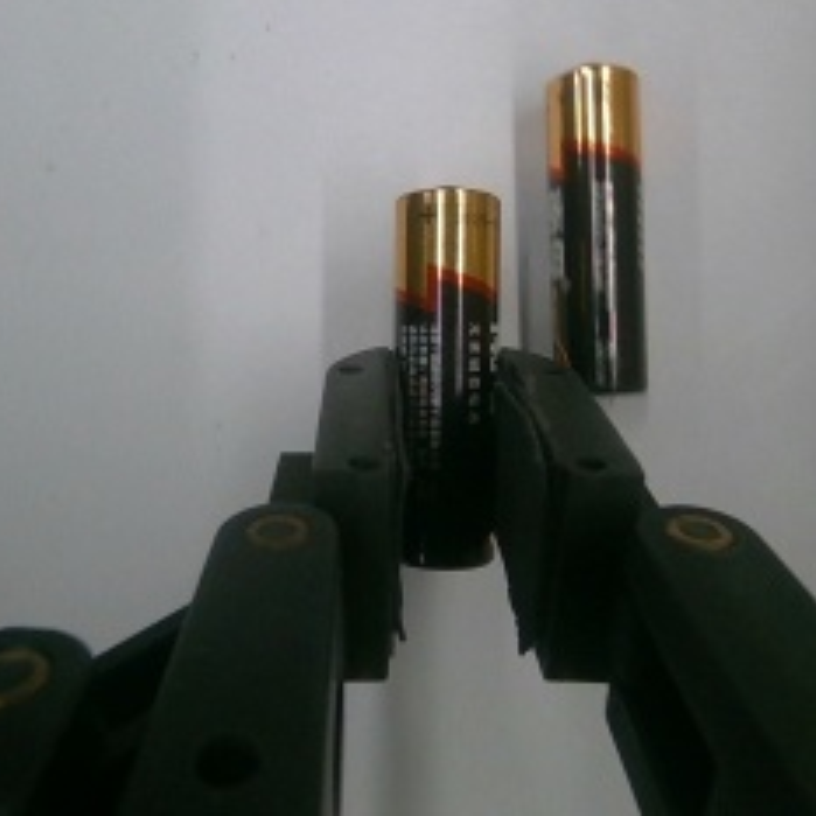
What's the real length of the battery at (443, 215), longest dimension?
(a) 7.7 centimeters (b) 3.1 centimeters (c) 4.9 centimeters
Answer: c
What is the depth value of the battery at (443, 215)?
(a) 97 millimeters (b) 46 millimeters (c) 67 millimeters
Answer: a
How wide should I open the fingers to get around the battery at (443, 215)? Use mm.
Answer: 11 millimeters
